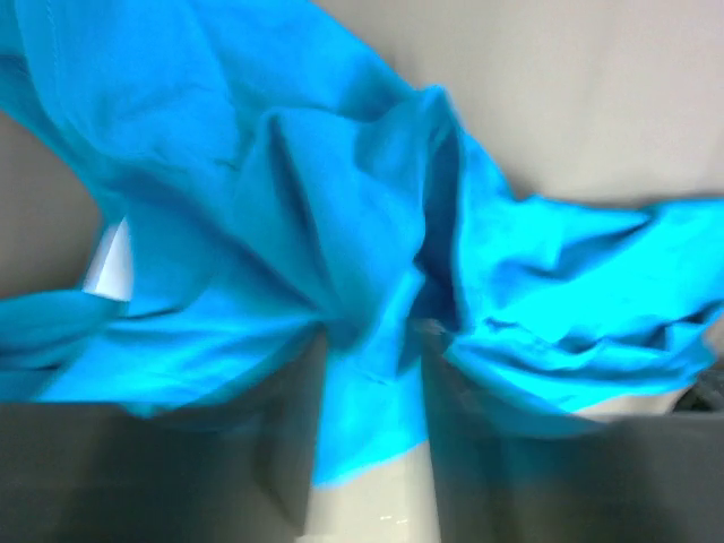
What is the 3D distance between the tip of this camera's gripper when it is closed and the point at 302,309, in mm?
63

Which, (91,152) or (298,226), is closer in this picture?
(91,152)

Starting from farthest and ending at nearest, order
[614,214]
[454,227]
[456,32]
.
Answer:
[614,214], [454,227], [456,32]

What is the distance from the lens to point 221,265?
184mm

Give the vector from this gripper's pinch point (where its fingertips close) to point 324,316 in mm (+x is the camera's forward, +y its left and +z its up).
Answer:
(58, 21, -1)

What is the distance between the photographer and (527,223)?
0.827 ft

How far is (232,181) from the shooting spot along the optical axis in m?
0.17

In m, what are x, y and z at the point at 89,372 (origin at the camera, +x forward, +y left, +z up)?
(0.176, 0.112, -0.040)

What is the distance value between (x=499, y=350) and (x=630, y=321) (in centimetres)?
15.2

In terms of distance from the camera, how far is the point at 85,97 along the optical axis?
0.456ft

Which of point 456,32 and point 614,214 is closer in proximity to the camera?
point 456,32

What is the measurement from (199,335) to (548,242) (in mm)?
204

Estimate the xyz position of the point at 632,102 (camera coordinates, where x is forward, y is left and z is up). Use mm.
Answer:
(269, -163, 104)

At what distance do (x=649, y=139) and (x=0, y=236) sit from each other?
0.35 m

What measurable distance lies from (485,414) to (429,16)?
173mm

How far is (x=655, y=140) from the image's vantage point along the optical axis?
0.969ft

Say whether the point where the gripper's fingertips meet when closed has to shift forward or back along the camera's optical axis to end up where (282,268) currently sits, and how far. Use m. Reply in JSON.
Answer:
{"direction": "forward", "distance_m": 0.040}

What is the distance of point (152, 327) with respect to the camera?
0.18m

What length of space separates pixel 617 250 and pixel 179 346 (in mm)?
281

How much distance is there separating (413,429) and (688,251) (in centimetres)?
28.6

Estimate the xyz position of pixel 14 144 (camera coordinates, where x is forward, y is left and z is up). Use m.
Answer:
(0.137, 0.111, 0.040)

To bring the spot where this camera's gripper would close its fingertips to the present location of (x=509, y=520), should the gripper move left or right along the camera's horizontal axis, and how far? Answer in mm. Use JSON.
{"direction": "right", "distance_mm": 18}

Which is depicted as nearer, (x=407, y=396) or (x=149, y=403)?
(x=149, y=403)

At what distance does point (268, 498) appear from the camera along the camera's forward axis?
0.07m

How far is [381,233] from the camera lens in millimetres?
191

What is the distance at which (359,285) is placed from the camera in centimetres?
19.5

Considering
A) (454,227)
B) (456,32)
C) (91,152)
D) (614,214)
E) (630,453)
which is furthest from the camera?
(614,214)
